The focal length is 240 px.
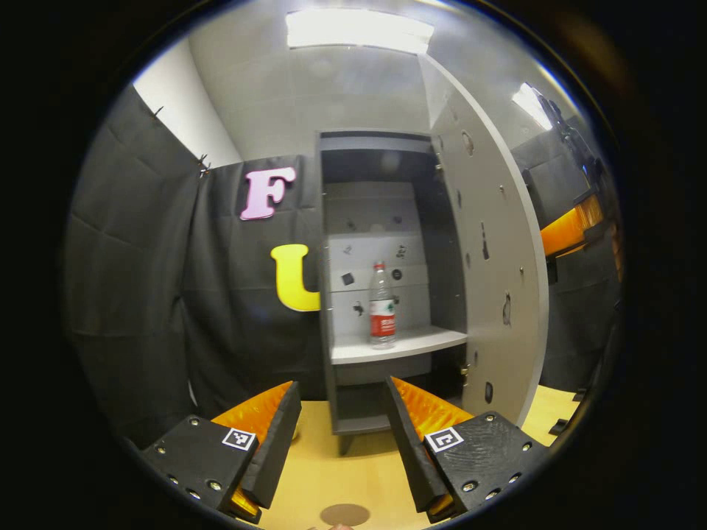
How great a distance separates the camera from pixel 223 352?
83.0 cm

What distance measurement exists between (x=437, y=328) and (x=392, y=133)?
2.166 feet

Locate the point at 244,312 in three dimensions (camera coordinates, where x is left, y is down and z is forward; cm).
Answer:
(44.6, 22.2, 87.4)

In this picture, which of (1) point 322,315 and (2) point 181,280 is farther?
(2) point 181,280

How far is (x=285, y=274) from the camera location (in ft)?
2.980

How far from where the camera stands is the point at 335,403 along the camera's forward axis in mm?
427

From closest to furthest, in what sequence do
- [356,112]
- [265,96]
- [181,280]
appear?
[181,280] → [265,96] → [356,112]

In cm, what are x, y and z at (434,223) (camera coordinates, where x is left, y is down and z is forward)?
(-25.1, -14.6, 68.8)

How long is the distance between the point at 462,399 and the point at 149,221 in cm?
137.5

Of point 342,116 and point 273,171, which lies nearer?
point 273,171

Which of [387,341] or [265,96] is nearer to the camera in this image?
[387,341]

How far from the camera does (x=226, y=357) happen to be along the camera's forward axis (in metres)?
0.827

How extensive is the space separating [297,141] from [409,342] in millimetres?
2930

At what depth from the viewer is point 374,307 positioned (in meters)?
0.506

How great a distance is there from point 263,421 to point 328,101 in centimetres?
279.4

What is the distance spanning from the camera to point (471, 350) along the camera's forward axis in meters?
0.469

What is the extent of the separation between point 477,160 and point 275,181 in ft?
3.191

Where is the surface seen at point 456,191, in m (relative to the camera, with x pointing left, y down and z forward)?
(-0.258, -0.208, 0.516)

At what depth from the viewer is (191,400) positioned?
2.408ft

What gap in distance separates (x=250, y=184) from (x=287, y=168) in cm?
21.8

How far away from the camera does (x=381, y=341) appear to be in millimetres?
489

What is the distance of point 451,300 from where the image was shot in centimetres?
60.5

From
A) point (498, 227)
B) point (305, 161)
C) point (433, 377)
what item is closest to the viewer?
point (498, 227)
